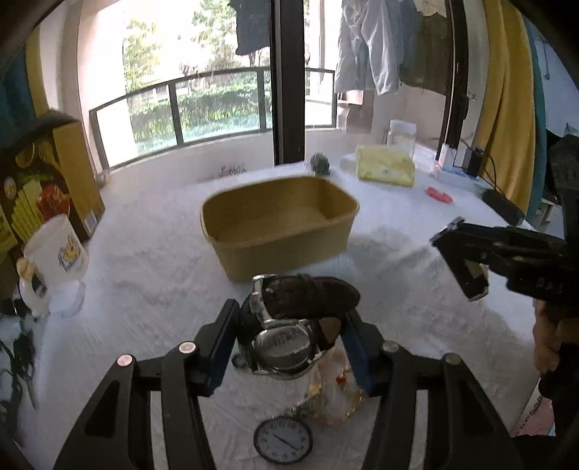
What's the depth to the spot at 422,287?
208 millimeters
Estimate the true distance between the spot at 309,235 and the spot at 413,200.
264 millimeters
Of the spot at 413,200 and the spot at 215,424, which lies nearer to the camera?
the spot at 215,424
What's the range from the camera to the spot at 148,163?
1528 millimeters
So how far away from us is the spot at 140,127 in this picture?
1400 millimeters
Is the separation between the spot at 419,140 and the camera under 4000 millimeters?
yep
